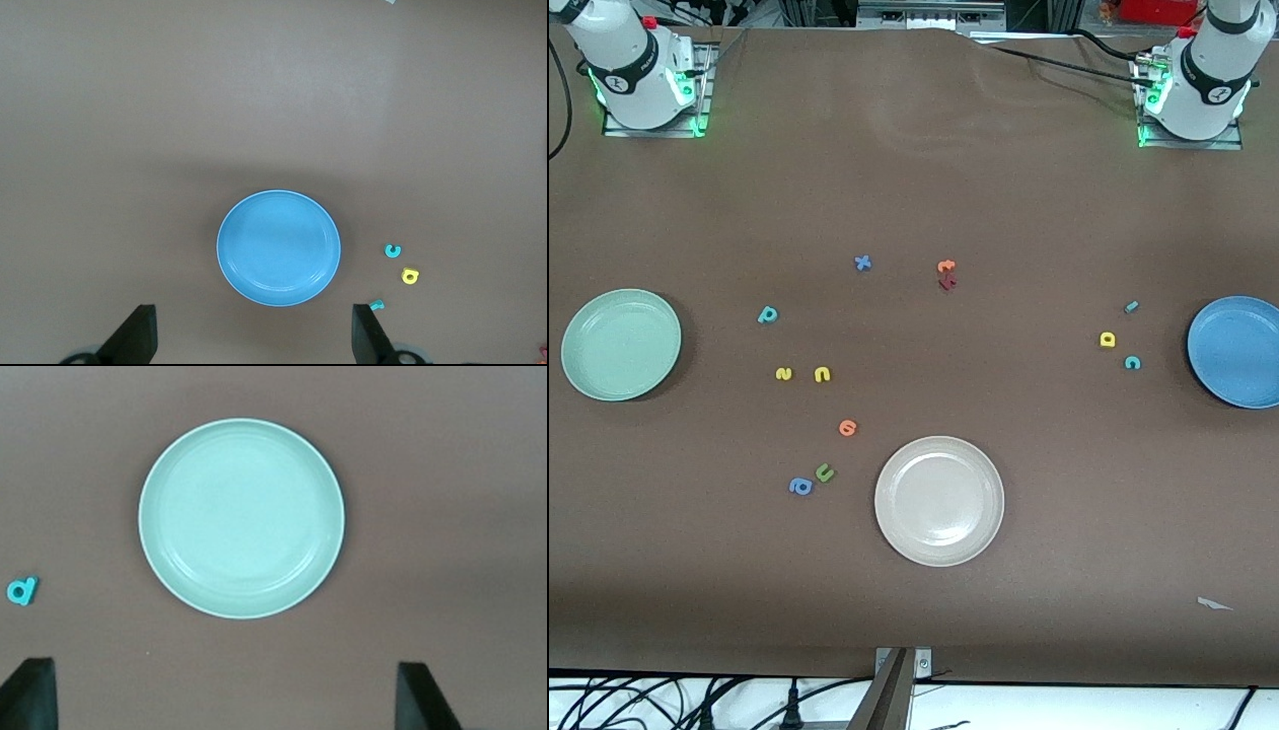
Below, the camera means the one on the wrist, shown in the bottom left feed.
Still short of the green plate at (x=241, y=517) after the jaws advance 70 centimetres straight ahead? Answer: No.
